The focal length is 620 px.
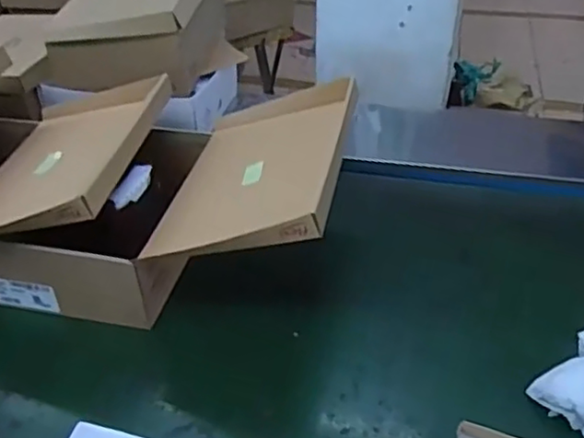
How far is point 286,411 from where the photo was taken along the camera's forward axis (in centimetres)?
77.3

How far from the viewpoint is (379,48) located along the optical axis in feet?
6.381

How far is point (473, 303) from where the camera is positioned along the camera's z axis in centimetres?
88.5

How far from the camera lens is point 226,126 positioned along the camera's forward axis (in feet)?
3.412

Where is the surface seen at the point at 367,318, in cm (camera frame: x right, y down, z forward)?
(10.6, 14.0, 86.7)

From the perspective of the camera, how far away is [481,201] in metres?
1.117

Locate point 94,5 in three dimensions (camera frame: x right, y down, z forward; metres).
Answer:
(-0.381, -0.410, 1.212)

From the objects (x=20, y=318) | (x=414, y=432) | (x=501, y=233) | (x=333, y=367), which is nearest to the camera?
(x=414, y=432)

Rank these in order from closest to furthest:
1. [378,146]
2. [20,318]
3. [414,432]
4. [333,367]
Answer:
[414,432], [333,367], [20,318], [378,146]

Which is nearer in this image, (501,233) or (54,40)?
(501,233)

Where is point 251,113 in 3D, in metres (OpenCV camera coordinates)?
(-0.067, -0.171, 1.022)

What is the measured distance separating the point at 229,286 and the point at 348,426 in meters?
0.284

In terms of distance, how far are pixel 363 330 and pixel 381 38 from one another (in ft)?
4.268

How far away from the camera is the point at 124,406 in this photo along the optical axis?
2.572 feet

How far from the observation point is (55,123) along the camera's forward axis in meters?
1.052

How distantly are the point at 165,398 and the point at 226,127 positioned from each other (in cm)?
46.1

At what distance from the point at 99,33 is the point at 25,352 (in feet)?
2.174

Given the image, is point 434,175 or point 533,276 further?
point 434,175

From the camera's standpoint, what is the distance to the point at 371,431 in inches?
29.19

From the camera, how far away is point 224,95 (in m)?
1.310

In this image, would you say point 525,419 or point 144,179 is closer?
point 525,419

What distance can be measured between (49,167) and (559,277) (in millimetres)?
783

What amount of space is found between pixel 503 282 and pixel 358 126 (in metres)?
1.329
